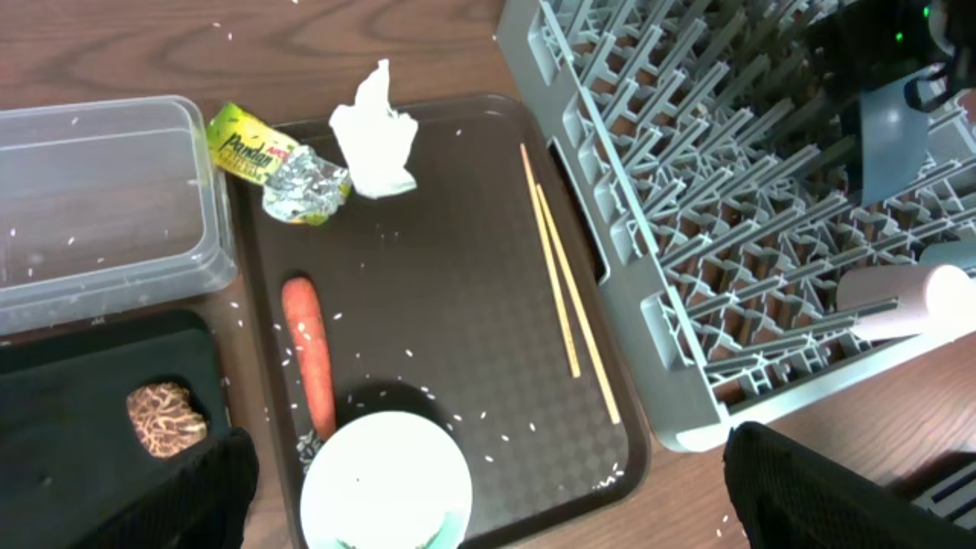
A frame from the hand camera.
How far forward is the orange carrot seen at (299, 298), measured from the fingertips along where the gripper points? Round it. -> 28 cm
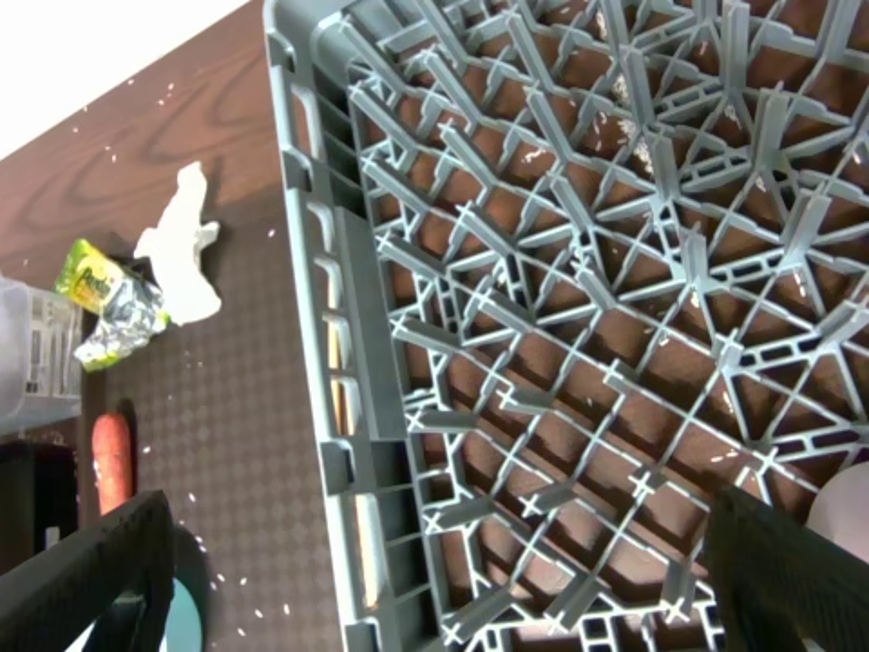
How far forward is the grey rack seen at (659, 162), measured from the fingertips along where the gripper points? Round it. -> 29 cm
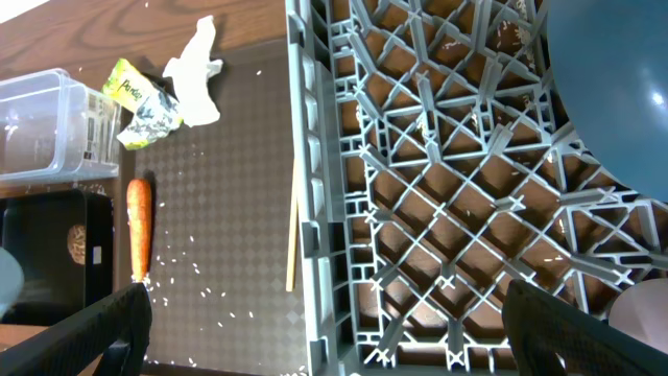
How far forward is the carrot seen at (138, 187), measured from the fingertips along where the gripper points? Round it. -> 33 cm
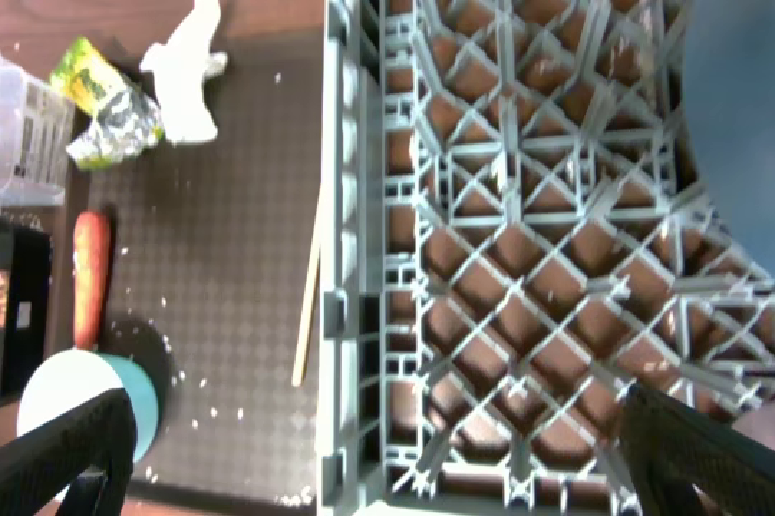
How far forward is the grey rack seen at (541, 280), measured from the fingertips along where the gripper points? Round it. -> 22 cm
